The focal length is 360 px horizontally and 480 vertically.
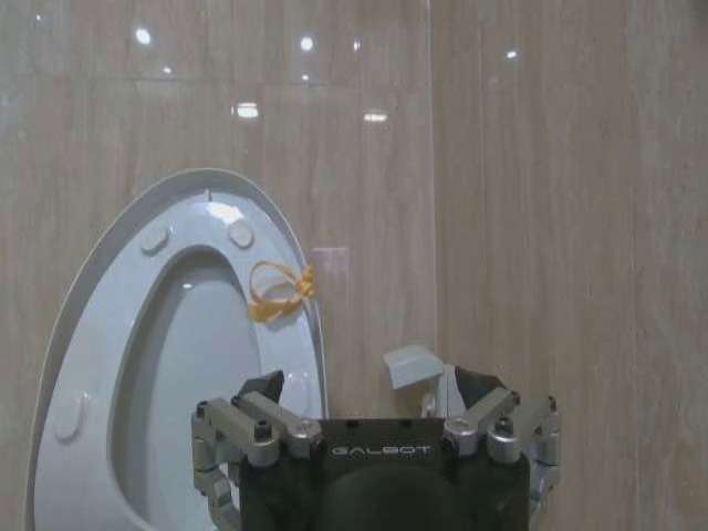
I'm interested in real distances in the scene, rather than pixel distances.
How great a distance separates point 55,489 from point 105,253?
0.225 metres

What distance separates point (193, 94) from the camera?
30.92 inches

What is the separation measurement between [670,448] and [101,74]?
39.83 inches

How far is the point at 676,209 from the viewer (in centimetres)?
27.8

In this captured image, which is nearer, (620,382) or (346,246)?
(620,382)

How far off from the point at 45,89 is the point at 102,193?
197 millimetres

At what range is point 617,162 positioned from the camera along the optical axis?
33.3 cm

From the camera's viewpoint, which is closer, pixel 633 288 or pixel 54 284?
pixel 633 288

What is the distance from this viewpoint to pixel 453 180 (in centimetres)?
73.0

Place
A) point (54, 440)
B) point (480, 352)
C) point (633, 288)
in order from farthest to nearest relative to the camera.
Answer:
point (480, 352)
point (54, 440)
point (633, 288)

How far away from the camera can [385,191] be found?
0.829 meters

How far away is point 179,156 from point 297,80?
0.285 metres

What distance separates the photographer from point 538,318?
0.452 meters

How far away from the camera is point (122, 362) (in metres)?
0.465

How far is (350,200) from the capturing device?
81.6cm

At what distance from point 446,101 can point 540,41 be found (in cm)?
32.4

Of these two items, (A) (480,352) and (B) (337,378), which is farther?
(B) (337,378)

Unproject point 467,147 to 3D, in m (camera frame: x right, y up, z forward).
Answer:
(0.205, 0.171, 0.660)

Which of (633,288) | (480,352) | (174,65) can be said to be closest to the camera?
(633,288)

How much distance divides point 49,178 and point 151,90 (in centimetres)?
24.1

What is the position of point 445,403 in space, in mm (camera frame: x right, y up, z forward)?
(170, -187, 683)

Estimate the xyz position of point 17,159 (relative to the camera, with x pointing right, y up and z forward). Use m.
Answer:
(-0.681, 0.169, 0.729)

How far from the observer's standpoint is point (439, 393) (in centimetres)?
68.1
